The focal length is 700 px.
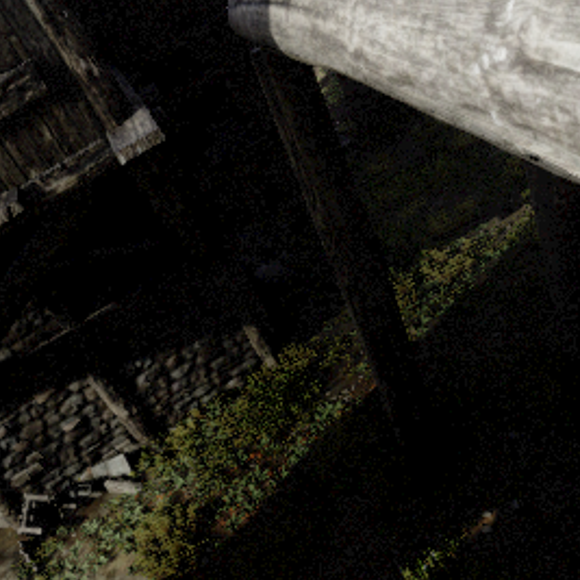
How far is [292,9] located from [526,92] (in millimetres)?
2084

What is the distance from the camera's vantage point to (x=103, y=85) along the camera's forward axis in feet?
22.4

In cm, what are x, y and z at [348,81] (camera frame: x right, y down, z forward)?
(146, -543, 1862)

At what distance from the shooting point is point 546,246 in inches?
271

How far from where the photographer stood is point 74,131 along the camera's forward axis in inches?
273

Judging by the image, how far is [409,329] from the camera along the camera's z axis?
34.3 feet

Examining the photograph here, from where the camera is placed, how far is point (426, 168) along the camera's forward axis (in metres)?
14.8

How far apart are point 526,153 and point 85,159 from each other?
594 centimetres

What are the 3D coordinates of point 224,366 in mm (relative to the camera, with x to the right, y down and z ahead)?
(-1091, 1245, 11194)

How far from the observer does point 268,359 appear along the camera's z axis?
11.4 meters

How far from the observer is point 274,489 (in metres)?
8.85

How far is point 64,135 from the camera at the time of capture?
6926 millimetres

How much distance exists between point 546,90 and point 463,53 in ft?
1.27

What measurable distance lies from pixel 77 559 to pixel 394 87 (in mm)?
9129

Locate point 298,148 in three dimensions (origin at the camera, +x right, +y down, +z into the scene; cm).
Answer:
(5, -113, 570)

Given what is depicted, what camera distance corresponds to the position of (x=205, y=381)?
11.2m

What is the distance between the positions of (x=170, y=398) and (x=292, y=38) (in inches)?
329

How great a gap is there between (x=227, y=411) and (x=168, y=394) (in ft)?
3.26
